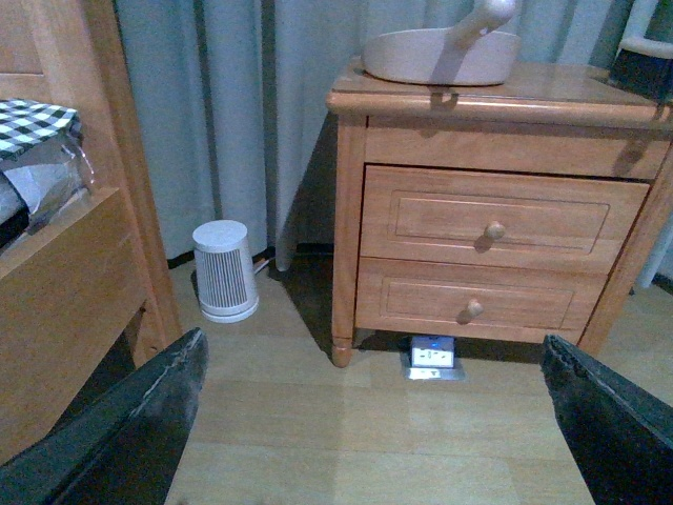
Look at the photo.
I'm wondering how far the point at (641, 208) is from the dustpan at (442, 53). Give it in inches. 14.1 inches.
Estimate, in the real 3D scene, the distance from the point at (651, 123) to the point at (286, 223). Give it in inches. 27.3 inches.
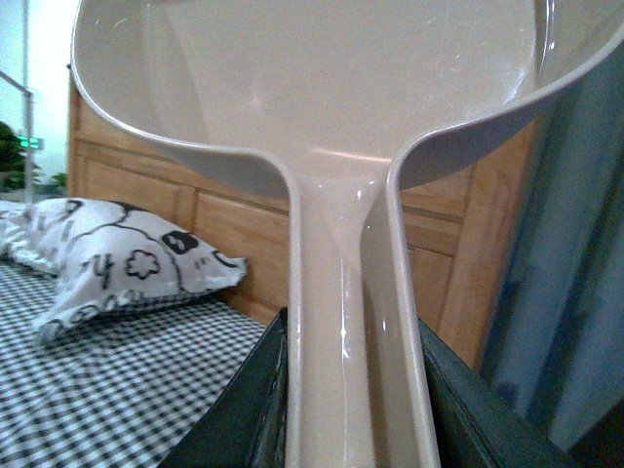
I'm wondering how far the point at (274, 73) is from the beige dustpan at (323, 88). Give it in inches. 1.1 inches.
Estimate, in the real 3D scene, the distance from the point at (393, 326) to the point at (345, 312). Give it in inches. 0.6 inches.
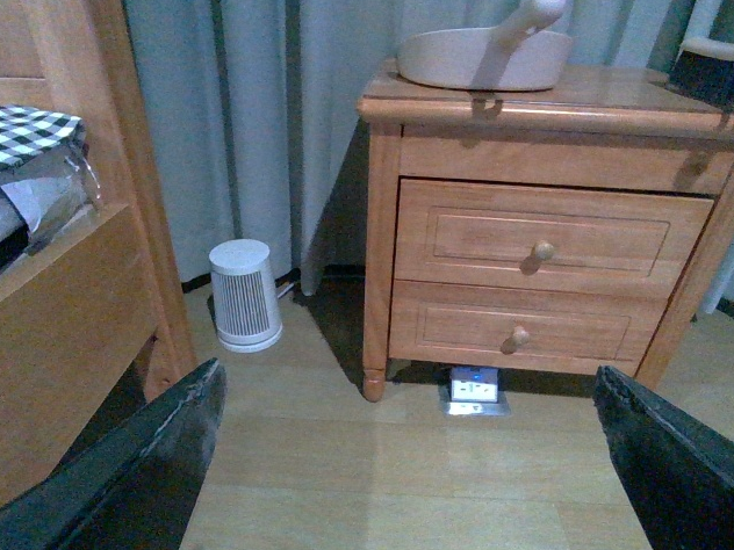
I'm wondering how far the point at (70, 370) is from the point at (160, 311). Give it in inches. 6.6 inches.
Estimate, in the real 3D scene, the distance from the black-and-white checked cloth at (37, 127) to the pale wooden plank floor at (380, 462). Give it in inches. 23.6 inches.
